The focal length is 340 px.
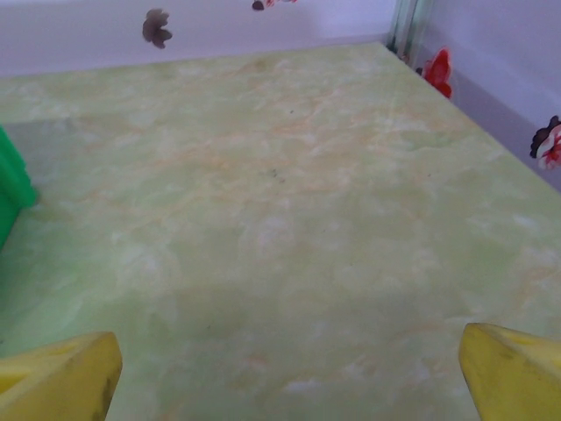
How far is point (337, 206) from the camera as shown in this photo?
0.223 m

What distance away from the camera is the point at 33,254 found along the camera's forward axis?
0.194 m

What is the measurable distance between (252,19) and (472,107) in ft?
0.916

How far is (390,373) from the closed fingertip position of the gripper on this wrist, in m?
0.082

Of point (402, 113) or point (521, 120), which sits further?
point (521, 120)

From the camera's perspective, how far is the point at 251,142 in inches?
10.75

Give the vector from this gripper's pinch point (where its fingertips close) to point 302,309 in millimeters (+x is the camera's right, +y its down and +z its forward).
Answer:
(8, 13, 80)

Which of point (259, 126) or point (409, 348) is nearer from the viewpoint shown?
point (409, 348)

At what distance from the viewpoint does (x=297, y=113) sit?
11.97 inches

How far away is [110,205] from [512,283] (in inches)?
9.64

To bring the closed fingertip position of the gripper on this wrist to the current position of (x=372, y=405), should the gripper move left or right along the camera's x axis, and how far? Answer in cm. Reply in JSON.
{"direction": "right", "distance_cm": 3.6}

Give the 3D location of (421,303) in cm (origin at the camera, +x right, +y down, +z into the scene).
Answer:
(7.1, 4.8, 17.5)

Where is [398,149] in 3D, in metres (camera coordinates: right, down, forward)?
(0.091, -0.048, 0.268)

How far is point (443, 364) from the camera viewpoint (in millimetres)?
153

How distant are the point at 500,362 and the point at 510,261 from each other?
14.2 cm

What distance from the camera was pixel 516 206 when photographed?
8.85 inches

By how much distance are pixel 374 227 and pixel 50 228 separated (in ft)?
0.655

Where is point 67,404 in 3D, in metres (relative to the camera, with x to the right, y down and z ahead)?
(-0.047, 0.042, 0.074)

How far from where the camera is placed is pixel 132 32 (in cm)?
38.6

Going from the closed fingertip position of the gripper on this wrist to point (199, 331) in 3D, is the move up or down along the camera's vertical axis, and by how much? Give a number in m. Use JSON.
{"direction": "down", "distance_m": 0.022}

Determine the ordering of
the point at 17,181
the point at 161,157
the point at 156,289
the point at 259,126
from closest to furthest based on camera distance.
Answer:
the point at 156,289
the point at 17,181
the point at 161,157
the point at 259,126

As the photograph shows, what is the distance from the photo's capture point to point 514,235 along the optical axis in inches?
8.15

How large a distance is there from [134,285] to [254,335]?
0.071 metres

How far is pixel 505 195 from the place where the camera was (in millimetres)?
232

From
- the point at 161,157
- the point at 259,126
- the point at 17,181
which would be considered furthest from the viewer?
the point at 259,126

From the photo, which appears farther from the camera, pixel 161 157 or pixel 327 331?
pixel 161 157

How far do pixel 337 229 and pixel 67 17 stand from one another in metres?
0.375
